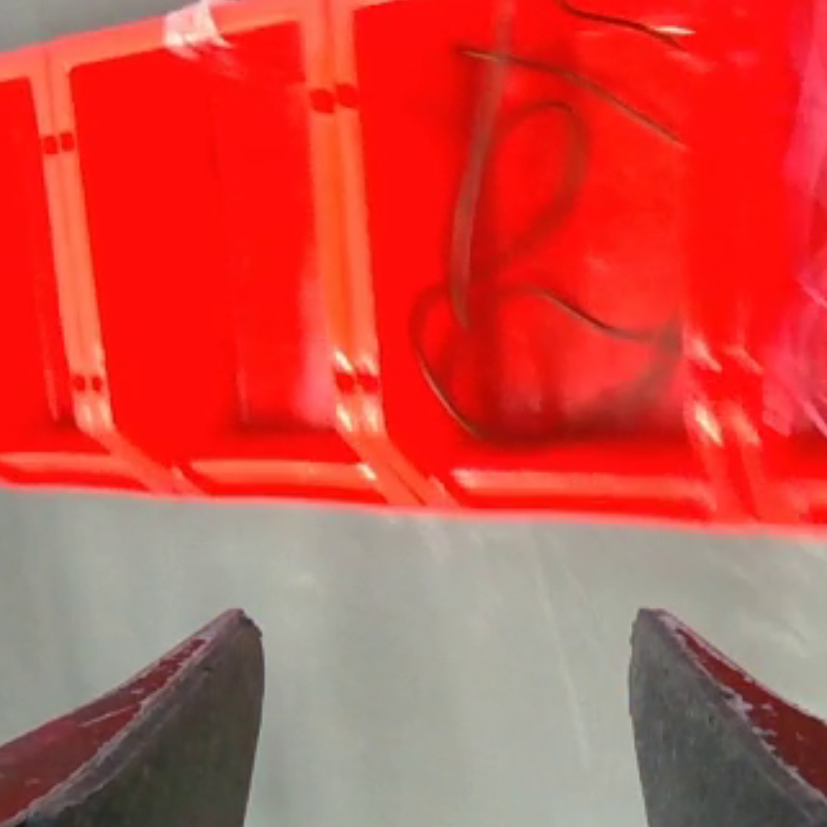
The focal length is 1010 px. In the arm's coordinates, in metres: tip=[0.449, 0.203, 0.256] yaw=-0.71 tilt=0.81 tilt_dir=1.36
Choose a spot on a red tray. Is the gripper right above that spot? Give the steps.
Red tray: pixel (175, 270)
Spot straight below the gripper: (705, 470)
Offset right in the picture: about -0.224 m
Offset up in the picture: about 0.060 m
Picture right, in the arm's axes = (cos(yaw), sin(yaw)) = (cos(-0.71), sin(-0.71)) = (0.758, -0.652)
Picture up, in the arm's axes = (-sin(yaw), cos(yaw)) = (0.652, 0.758)
Move = offset right * picture right + offset up * picture up = -0.224 * (0.758, -0.652) + 0.060 * (0.652, 0.758) = (-0.131, 0.192) m
Goal = tip + move = (0.449, 0.203) + (-0.131, 0.192) = (0.318, 0.395) m
Length of the move = sqrt((-0.131)^2 + 0.192^2) = 0.232 m
Lined up (within 0.02 m)? 0.232 >= 0.02, so no
